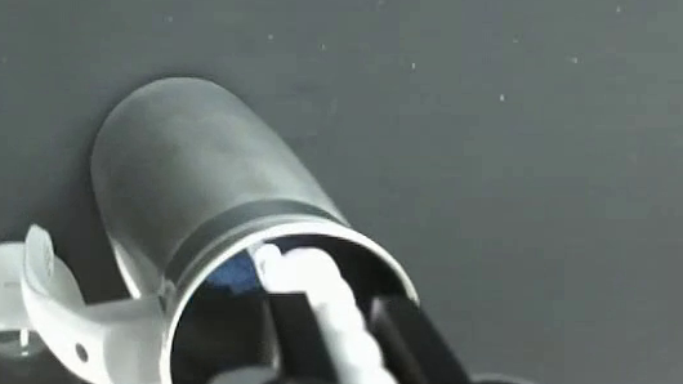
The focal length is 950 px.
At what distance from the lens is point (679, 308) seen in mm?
642

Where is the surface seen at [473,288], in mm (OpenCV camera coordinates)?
(77, 59, 590)

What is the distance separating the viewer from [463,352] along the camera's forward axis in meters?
0.601

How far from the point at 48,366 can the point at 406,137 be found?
236 millimetres

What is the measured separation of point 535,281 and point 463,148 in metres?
0.102

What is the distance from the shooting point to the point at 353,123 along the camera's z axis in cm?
53.5

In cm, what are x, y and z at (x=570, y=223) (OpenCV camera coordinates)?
(13.4, 2.0, 59.8)

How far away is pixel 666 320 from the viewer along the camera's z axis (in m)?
0.641

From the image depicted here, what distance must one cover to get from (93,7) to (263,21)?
8.9 centimetres

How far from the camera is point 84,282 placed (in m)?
0.508

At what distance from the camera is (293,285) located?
0.186 metres

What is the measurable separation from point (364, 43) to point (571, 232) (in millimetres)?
180

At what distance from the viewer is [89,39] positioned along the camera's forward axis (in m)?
0.476

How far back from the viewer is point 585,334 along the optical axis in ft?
2.052

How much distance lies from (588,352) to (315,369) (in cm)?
52.2

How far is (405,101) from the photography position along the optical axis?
0.542m

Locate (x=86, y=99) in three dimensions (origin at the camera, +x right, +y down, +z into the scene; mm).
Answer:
(-133, -49, 483)

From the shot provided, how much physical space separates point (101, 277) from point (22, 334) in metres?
0.053
